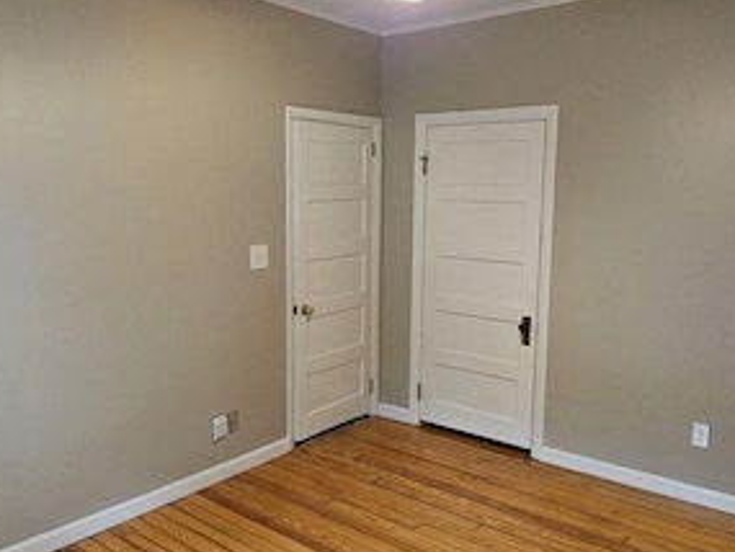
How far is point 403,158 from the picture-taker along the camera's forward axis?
428 centimetres

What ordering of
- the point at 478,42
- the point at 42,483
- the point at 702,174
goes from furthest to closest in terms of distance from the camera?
the point at 478,42 > the point at 702,174 > the point at 42,483

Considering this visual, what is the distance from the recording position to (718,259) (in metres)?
3.23

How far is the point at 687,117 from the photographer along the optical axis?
326cm

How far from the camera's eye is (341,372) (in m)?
4.28

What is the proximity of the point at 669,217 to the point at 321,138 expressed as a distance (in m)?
1.97

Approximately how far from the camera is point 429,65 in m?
4.08

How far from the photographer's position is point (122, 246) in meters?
2.91

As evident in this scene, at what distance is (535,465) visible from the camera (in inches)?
151

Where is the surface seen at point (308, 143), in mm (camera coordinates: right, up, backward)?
(-369, 797, -3802)

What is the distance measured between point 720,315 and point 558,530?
4.30ft

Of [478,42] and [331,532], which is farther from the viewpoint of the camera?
[478,42]

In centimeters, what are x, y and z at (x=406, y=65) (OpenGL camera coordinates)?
(24, 138, -419)

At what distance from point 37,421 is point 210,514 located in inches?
37.9

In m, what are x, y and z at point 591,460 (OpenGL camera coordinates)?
(1.25, -1.04, -3.72)

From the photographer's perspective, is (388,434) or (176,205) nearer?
(176,205)

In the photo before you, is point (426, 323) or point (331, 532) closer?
point (331, 532)

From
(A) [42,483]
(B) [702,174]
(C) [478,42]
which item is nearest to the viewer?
(A) [42,483]

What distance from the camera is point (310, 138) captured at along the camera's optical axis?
3.81m

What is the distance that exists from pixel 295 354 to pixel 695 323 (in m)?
2.17

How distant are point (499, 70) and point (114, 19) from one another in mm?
2163

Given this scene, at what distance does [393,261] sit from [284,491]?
5.59 feet

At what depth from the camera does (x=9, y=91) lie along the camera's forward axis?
2.45 m
